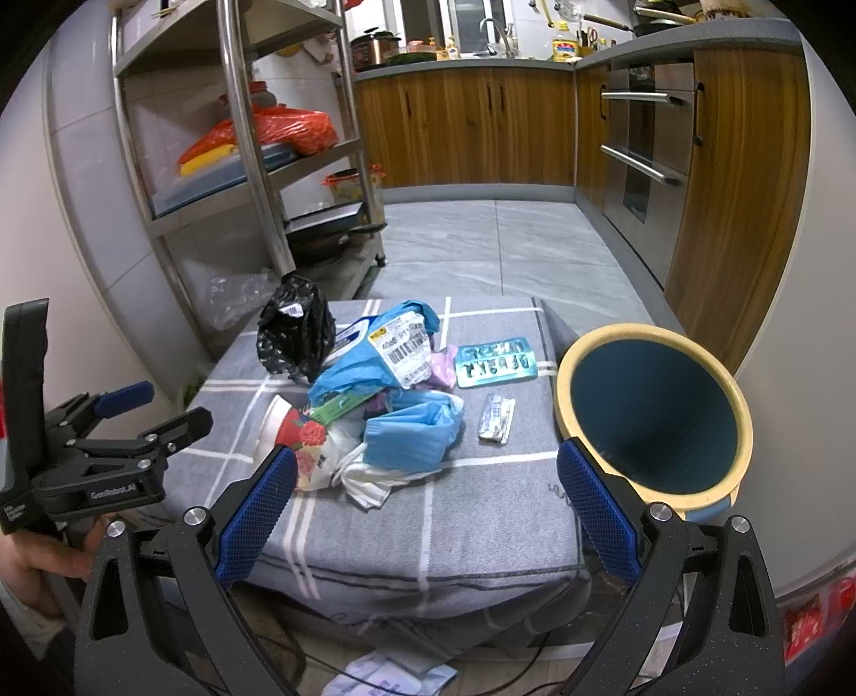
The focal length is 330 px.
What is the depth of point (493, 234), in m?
1.269
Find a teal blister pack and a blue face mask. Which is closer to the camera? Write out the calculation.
Teal blister pack: at (494, 361), depth: about 39.3 cm
Blue face mask: at (412, 438), depth: about 27.7 cm
Comparison: 27.7 < 39.3
Closer to the camera: blue face mask
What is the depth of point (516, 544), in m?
0.237
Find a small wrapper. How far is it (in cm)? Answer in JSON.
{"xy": [497, 421], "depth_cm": 32.5}
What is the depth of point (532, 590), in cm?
21.8
